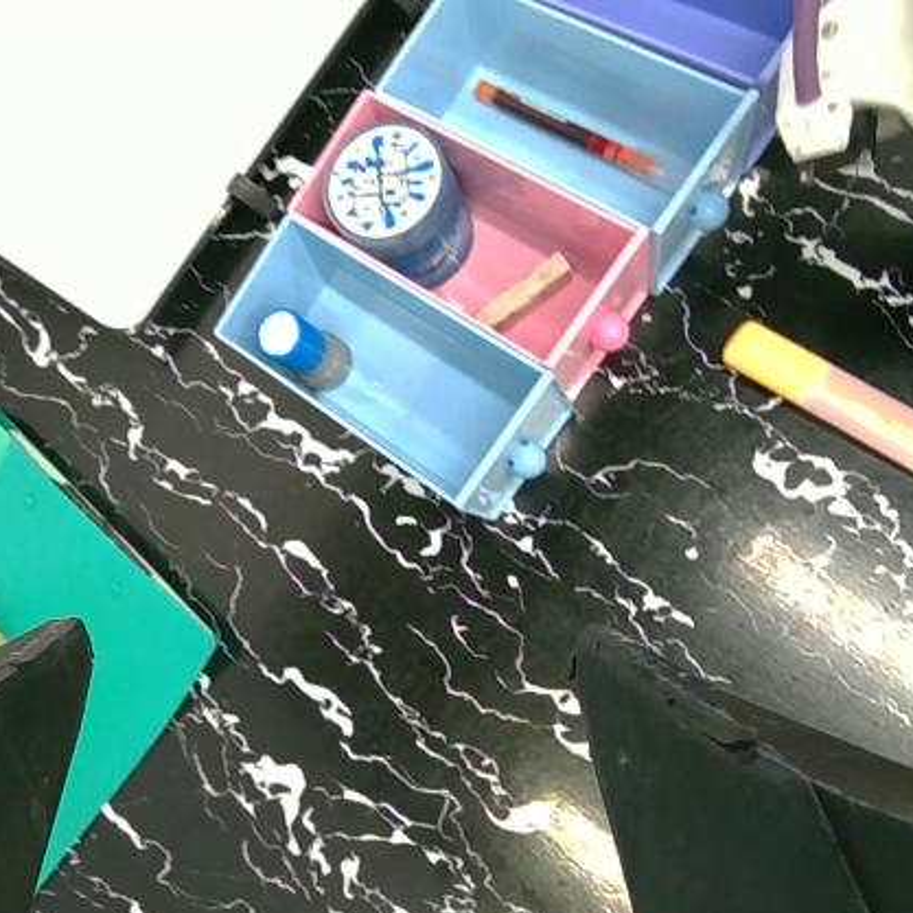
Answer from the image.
Along where the gripper points, the separation between its tips and the bins at pixel <428, 395> is 0.288 m.
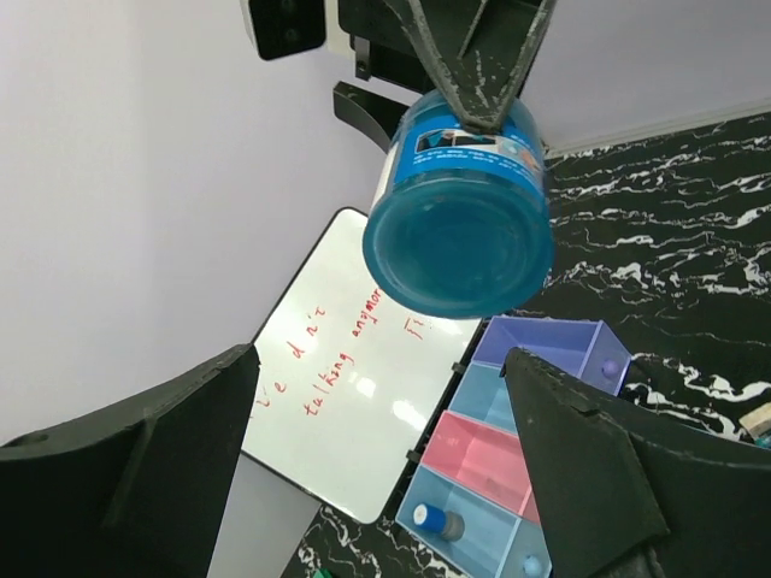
Along where the gripper points, the separation between its tips and the jar at pixel <458, 223> is 0.031 m.
